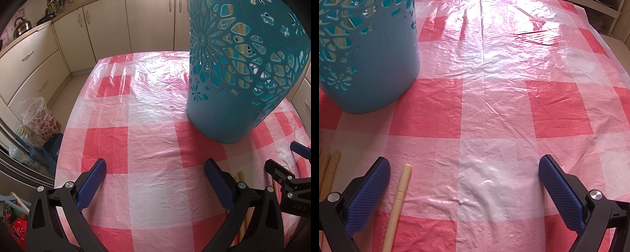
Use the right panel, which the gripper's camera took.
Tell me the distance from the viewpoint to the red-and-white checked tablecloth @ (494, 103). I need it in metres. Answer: The depth of the red-and-white checked tablecloth @ (494, 103) is 0.140 m.
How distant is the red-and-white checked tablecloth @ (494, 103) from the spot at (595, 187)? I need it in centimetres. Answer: The spot at (595, 187) and the red-and-white checked tablecloth @ (494, 103) sit about 10.5 cm from each other.
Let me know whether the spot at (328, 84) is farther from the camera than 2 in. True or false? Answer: True
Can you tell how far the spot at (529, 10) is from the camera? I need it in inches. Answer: From the lens, the spot at (529, 10) is about 8.6 in away.
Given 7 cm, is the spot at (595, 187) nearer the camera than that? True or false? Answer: False
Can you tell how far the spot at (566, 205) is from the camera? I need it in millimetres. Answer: Along the camera's viewing axis, the spot at (566, 205) is 74 mm out.
